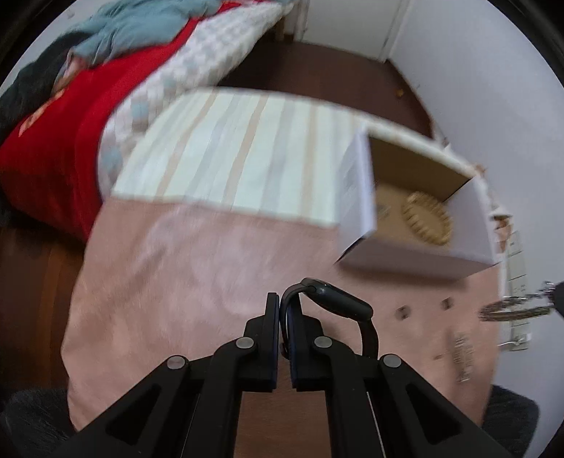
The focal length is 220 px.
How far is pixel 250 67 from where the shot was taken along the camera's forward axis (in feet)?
3.86

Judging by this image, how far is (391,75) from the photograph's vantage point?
1473mm

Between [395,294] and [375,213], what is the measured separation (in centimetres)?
9.2

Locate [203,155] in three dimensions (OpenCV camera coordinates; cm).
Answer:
(-9.4, -9.0, 24.7)

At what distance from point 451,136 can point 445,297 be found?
47.29 inches

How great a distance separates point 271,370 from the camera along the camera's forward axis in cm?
6.9

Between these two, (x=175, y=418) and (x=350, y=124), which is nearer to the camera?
(x=175, y=418)

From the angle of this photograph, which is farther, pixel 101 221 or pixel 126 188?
pixel 126 188

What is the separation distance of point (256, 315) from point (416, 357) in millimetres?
175

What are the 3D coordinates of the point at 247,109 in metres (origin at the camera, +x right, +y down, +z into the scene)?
(-0.051, -0.178, 0.293)

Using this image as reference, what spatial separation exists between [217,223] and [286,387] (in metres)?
0.17

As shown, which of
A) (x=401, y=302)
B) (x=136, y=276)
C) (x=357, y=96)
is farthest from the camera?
(x=357, y=96)

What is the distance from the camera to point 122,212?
20.4 cm

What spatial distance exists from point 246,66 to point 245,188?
141.8 centimetres

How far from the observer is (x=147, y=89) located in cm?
26.4

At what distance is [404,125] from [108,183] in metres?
1.43

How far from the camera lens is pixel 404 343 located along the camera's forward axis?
0.592 feet

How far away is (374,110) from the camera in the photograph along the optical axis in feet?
3.65

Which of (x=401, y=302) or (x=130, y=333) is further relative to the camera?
(x=401, y=302)

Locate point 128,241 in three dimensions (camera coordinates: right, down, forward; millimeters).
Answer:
(-160, 11, 192)

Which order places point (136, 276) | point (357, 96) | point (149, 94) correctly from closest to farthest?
point (136, 276) → point (149, 94) → point (357, 96)

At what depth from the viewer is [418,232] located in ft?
0.77

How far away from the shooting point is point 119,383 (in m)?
0.13
